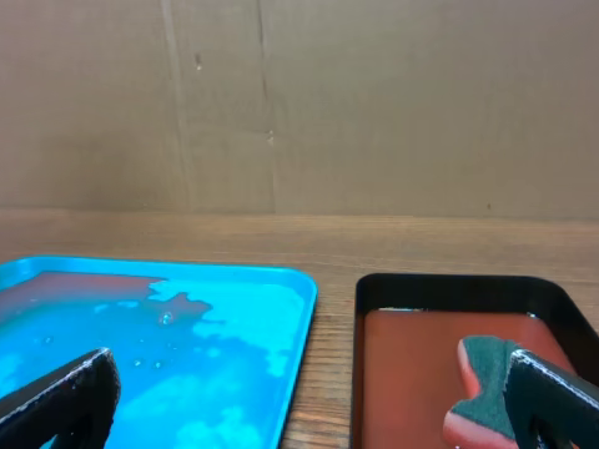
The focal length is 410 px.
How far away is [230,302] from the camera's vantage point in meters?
0.437

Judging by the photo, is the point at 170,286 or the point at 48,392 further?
the point at 170,286

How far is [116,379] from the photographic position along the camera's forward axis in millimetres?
97

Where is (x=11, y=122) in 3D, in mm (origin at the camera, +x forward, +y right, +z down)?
(707, -498, -176)

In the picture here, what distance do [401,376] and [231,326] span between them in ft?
0.554

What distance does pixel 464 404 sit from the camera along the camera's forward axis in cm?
26.8

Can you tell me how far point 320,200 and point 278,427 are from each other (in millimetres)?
414

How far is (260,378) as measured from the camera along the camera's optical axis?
0.337 meters

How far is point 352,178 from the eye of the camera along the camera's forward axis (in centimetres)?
62.3

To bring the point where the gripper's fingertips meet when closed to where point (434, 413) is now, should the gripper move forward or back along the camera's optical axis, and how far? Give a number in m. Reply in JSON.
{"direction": "forward", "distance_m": 0.197}

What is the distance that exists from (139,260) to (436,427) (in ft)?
1.374

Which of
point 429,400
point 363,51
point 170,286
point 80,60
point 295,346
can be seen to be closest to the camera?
point 429,400

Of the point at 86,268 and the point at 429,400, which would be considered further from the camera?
the point at 86,268

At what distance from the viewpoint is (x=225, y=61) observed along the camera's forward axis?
0.594m

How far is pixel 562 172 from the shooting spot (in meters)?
0.558

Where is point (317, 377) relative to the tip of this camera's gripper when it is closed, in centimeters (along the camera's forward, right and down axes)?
(24.0, 1.3, 9.2)

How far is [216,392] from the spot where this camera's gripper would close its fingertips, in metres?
0.261

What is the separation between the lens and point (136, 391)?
33.3 centimetres

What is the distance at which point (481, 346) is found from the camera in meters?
0.314

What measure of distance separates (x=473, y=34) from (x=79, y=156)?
0.649 m

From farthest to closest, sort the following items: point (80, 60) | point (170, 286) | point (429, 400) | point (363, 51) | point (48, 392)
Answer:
1. point (80, 60)
2. point (363, 51)
3. point (170, 286)
4. point (429, 400)
5. point (48, 392)

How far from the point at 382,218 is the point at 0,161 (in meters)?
0.690

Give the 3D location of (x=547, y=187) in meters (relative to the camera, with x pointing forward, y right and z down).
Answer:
(0.569, 0.356, -0.053)

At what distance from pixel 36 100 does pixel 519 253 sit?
77.6 cm

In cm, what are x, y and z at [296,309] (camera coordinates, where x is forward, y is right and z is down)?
(41.9, -0.3, 8.8)

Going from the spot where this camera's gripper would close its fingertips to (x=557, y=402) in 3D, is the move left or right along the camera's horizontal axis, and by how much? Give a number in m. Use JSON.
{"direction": "right", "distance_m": 0.047}
